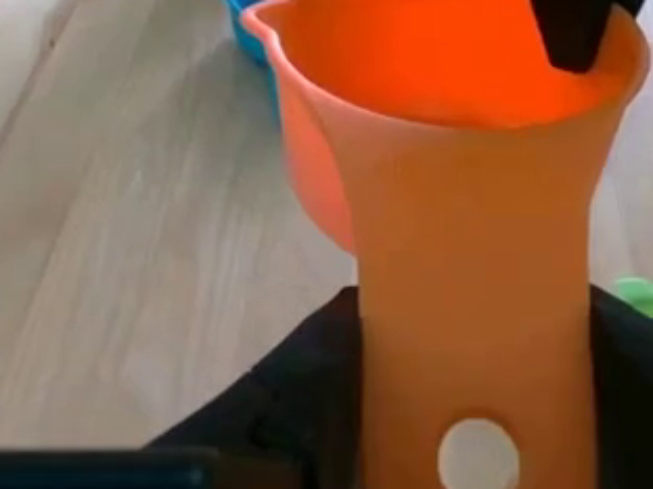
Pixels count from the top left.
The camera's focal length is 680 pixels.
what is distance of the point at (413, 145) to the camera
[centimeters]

Somewhere near 9.7 cm.

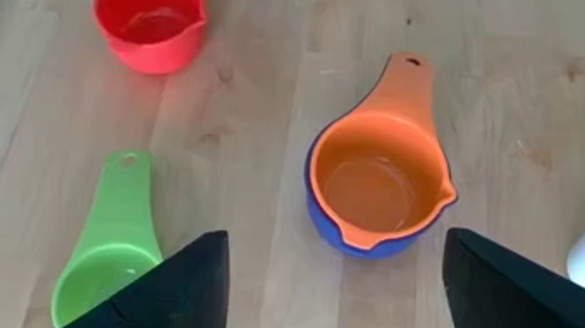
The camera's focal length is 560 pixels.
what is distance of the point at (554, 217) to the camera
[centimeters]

Somewhere near 37.4 cm.

